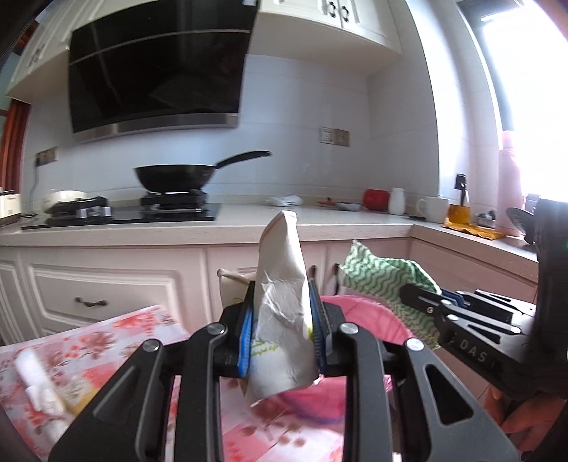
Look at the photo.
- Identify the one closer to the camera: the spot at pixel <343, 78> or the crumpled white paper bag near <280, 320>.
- the crumpled white paper bag near <280, 320>
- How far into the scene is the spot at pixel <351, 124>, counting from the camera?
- roughly 108 centimetres
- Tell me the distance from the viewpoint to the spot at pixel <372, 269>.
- roughly 17 centimetres
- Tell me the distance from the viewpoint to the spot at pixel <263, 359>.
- roughly 8 centimetres
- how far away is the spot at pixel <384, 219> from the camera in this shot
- roughly 63 centimetres
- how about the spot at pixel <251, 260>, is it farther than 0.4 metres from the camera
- yes
